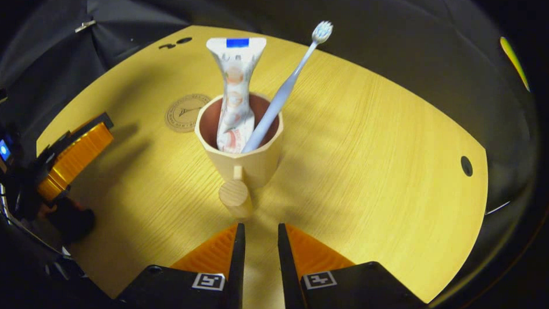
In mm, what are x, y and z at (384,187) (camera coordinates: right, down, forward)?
(152, 53, 222)

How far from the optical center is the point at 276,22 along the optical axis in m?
0.357

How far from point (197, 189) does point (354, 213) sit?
0.196 meters

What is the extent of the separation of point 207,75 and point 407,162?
1.347ft

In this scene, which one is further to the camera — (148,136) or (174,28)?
(174,28)

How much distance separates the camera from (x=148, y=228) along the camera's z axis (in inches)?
7.13

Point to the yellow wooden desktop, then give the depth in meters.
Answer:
[379,159], 0.243 meters

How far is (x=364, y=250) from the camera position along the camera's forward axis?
0.179 metres

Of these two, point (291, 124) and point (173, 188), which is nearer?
point (173, 188)

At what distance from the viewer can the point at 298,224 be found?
19.8cm

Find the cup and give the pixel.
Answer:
(241, 151)

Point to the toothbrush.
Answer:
(286, 86)

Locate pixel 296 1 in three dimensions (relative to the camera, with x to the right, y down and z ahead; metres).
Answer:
(0.058, -0.362, 0.264)

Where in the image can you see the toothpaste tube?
[235, 95]

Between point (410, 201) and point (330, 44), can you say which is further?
point (330, 44)

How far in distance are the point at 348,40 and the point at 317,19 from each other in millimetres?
86

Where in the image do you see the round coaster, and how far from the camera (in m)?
(186, 112), 0.279 m

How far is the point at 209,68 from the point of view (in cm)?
34.6

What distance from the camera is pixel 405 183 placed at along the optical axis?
225 millimetres

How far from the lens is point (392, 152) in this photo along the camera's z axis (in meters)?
0.250

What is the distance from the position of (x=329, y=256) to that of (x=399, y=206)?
0.181 m

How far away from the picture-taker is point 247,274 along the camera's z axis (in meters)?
0.164
